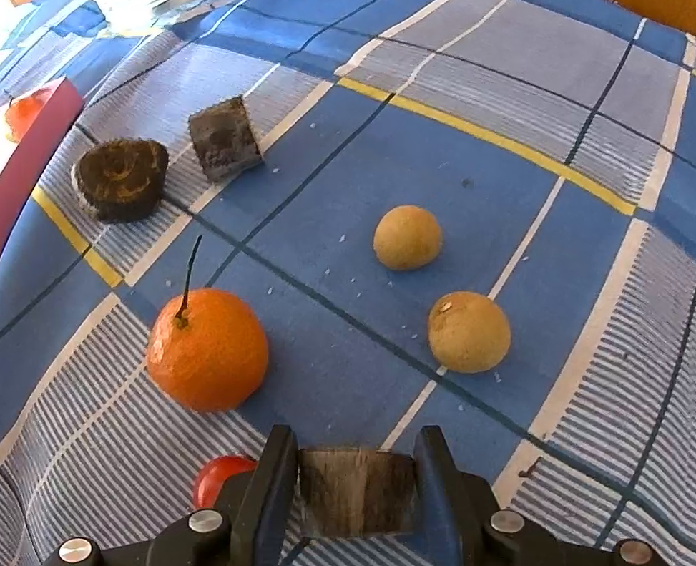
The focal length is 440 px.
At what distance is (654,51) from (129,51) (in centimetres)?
40.4

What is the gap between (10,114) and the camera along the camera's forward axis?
0.830ft

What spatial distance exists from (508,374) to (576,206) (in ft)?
0.27

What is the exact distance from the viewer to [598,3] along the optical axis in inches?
9.73

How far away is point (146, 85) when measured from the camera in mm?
257

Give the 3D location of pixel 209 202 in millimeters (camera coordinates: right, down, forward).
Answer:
(-66, -39, 200)

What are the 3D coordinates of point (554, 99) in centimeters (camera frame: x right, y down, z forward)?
(10.7, -9.8, 19.8)

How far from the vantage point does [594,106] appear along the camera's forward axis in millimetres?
192

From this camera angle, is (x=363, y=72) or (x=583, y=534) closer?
(x=583, y=534)

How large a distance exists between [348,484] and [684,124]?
0.25 metres

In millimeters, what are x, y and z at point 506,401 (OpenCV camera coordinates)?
(53, 39, 137)

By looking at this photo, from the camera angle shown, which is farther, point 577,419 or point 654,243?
point 654,243

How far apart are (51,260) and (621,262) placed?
0.885 feet

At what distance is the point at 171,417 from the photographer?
0.15 metres

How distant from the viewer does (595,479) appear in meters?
0.12

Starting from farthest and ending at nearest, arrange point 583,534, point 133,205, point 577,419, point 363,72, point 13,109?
point 13,109 > point 363,72 > point 133,205 > point 577,419 > point 583,534

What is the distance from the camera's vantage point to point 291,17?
27.5cm

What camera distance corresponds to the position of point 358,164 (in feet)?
0.65

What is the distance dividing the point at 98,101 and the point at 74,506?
24.5cm

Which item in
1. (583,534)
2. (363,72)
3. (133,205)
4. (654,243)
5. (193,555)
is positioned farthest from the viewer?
(363,72)

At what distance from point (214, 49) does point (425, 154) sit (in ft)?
0.60

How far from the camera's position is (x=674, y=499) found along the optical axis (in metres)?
0.10

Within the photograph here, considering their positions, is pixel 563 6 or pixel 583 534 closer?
pixel 583 534
